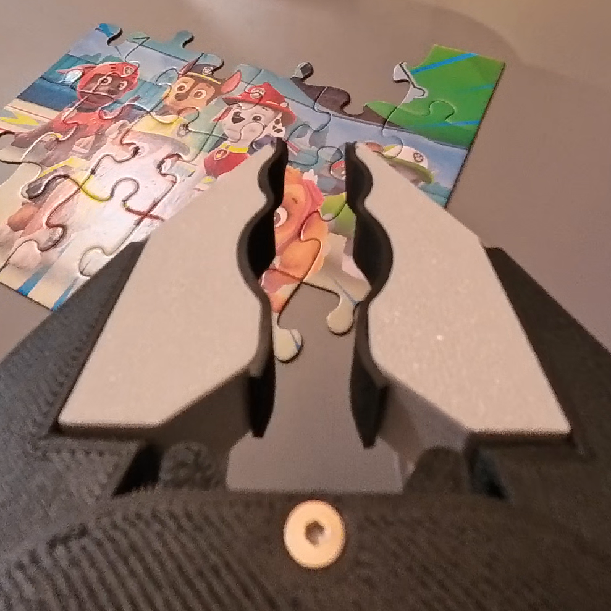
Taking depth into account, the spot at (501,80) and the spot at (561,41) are 0.05 metres apart.
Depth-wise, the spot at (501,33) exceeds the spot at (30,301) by 0.04 metres.
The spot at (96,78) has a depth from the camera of 0.29 metres.
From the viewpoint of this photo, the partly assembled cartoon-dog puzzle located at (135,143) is 0.27 metres away.
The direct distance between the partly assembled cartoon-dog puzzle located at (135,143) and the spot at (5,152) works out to 0.07 metres.
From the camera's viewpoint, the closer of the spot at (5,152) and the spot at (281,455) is the spot at (281,455).
